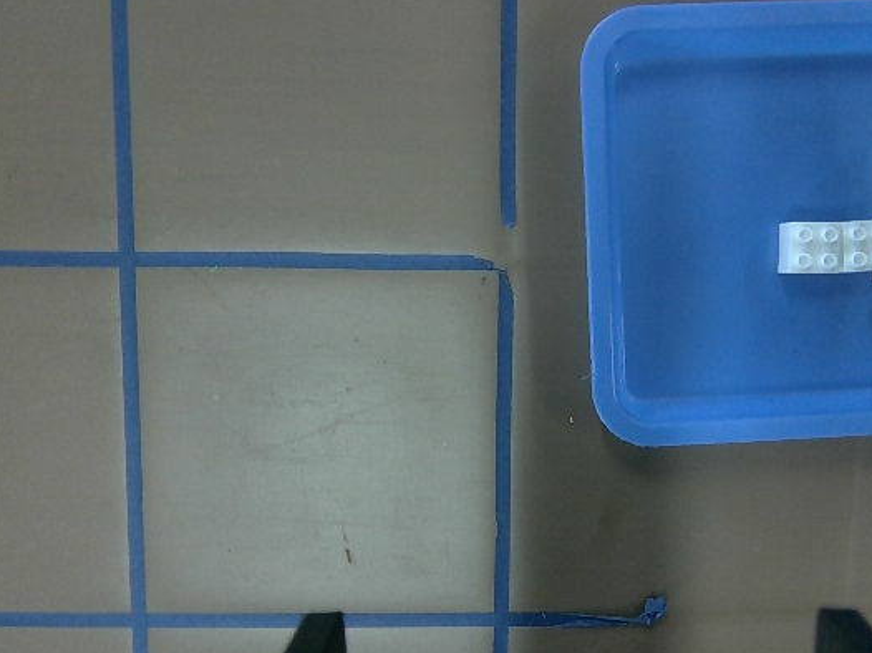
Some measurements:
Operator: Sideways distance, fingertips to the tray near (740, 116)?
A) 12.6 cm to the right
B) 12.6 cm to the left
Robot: A
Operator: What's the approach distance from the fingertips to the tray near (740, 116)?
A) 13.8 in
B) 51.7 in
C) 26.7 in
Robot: A
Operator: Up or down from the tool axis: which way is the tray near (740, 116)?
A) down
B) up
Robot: B
